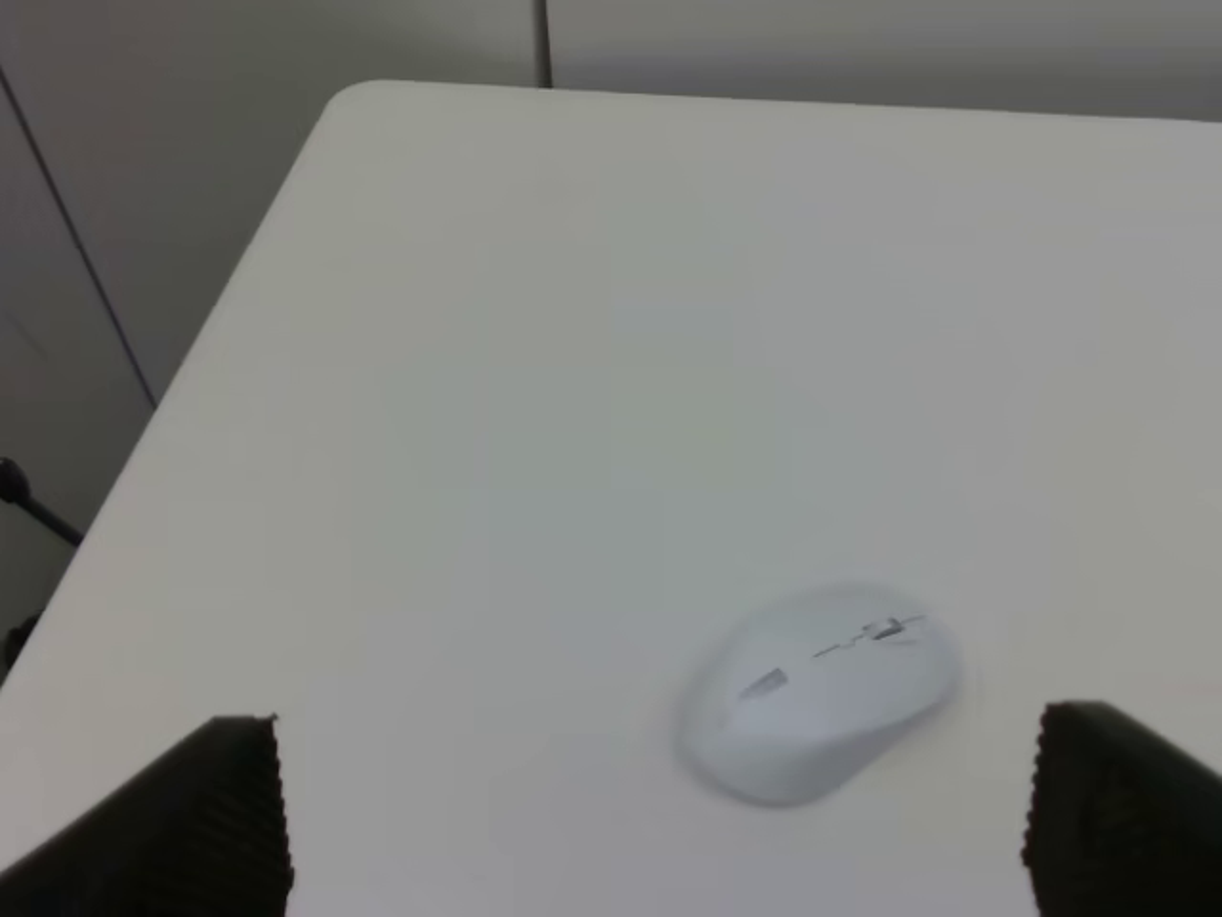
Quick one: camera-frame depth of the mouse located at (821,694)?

It's about 40.0 centimetres away.

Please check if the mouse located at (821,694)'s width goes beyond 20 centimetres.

No.

